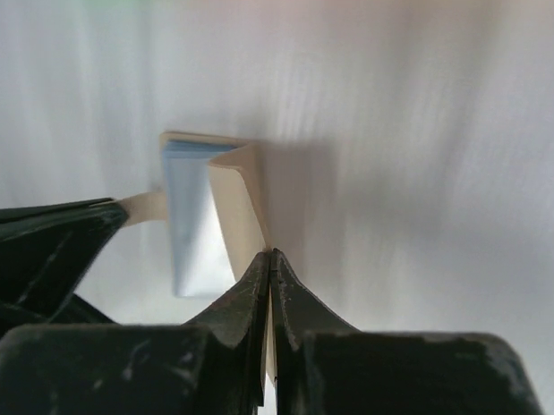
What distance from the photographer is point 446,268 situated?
158 mm

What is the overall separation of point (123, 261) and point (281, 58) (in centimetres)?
23.5

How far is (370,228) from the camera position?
17.4 cm

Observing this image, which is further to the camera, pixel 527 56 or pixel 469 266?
pixel 469 266

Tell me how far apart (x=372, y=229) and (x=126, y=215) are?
16.2cm

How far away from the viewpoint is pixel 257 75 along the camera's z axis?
187 mm

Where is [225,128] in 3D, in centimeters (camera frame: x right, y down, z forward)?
(-3.0, -4.7, 20.8)

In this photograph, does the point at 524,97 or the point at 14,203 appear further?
the point at 14,203

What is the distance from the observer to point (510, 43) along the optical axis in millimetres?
125

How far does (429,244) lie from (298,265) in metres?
0.075

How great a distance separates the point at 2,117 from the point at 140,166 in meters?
0.232

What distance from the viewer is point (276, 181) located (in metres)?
0.198

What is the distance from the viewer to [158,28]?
217 millimetres

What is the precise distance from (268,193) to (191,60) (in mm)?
92

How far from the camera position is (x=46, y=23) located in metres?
0.282

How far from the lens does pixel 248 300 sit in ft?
0.300

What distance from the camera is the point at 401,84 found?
148 millimetres

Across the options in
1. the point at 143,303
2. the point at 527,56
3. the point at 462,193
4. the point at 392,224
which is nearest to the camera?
the point at 527,56

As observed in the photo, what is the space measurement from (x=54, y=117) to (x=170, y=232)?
17.9cm

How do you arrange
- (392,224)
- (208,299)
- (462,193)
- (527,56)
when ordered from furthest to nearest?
(208,299) → (392,224) → (462,193) → (527,56)

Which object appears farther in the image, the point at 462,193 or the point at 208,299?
the point at 208,299

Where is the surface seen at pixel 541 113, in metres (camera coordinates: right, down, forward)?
(0.096, -0.034, 0.125)

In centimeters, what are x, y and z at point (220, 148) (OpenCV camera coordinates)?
(-3.3, -3.5, 20.9)
